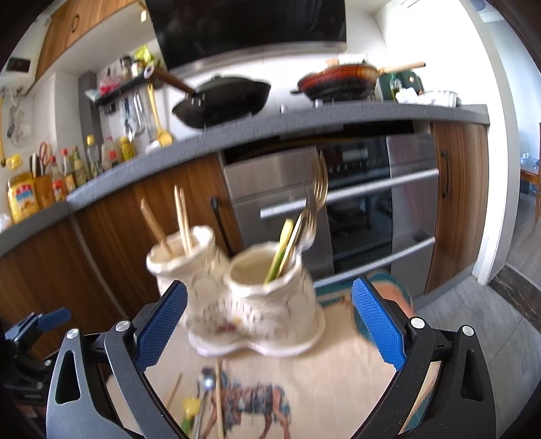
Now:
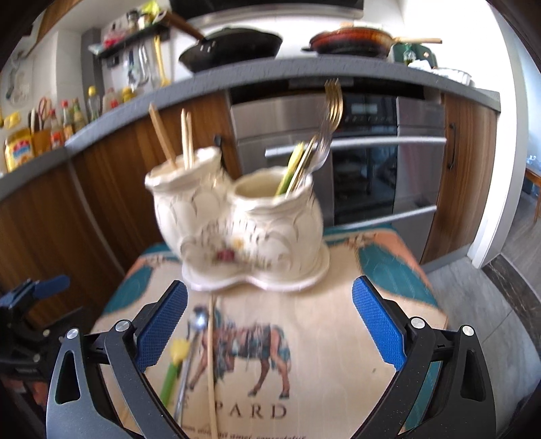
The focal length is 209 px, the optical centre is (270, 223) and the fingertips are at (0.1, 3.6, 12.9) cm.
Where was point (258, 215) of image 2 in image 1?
[252, 299]
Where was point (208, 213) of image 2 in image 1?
[208, 296]
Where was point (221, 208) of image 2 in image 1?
[219, 290]
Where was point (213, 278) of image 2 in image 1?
[217, 344]
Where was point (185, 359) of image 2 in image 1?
[197, 414]
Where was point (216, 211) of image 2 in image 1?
[215, 293]
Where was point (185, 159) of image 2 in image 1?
[182, 240]
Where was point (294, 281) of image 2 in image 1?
[291, 346]
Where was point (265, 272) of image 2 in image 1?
[265, 340]
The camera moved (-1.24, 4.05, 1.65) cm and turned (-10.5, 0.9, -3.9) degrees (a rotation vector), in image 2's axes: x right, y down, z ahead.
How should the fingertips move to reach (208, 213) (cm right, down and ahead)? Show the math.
In image 1: (208, 296)
Lens distortion: too large to triangulate
Estimated depth ≈ 18.3 cm
Right of the camera ≈ -5.6 cm
Down from the camera ≈ -0.8 cm
Offset = (right, down, depth) − fingertips = (-5.6, -0.8, 18.3) − (0.1, 3.6, 12.9) = (-5.7, -4.4, 5.4) cm
Between the fingers? no
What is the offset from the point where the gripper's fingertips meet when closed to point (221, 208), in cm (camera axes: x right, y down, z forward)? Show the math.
In image 1: (219, 290)
Lens distortion: too large to triangulate
Estimated depth ≈ 18.8 cm
Right of the camera = (x − centre x) × depth ÷ focal length = (221 − 270) × 18.8 ÷ 209 = -4.4 cm
Down from the camera = (y − centre y) × depth ÷ focal length = (208 − 223) × 18.8 ÷ 209 = -1.3 cm
Offset = (right, down, depth) − fingertips = (-4.4, -1.3, 18.8) − (0.1, 3.6, 12.9) = (-4.5, -4.9, 5.9) cm
Between the fingers? no
